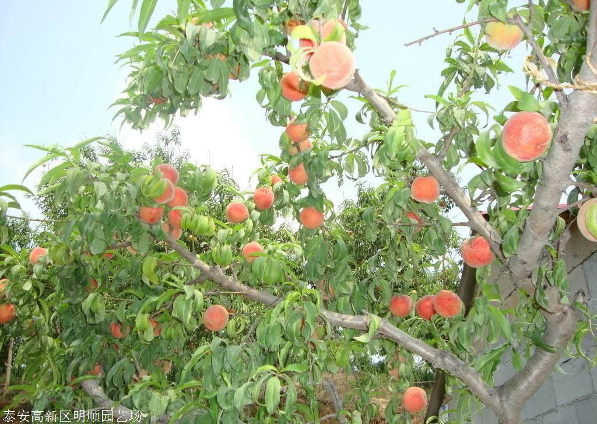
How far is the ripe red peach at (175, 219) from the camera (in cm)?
154.8
